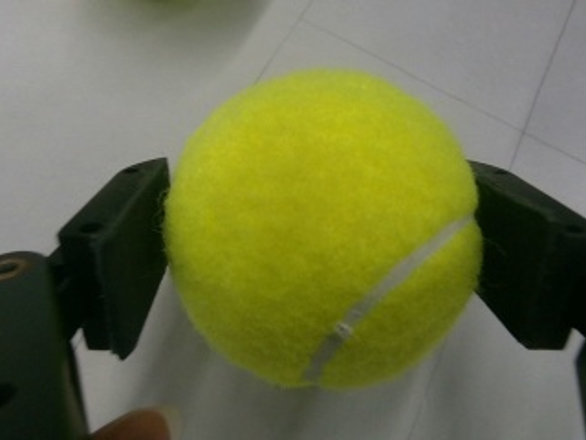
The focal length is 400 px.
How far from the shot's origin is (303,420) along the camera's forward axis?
10.8cm

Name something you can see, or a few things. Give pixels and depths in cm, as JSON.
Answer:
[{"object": "ball", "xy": [321, 224], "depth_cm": 6.0}]

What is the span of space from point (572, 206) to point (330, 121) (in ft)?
0.384

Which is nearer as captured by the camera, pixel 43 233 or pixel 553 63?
pixel 43 233

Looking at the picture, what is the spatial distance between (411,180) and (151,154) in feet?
0.299

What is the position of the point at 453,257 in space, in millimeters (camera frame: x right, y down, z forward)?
(25, 6, 62)

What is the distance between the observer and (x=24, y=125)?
12.4cm

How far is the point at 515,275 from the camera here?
3.35 inches

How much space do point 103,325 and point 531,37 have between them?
0.183 meters

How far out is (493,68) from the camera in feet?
0.503

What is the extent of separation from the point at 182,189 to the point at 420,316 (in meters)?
0.043

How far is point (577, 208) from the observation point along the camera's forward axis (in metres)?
0.138

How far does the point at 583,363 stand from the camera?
0.246 ft

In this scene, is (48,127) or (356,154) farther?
(48,127)

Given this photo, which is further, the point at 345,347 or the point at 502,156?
the point at 502,156

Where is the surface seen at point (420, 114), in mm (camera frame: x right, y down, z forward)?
(21, -18, 67)

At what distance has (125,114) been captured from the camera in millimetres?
130

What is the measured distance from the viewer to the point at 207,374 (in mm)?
109
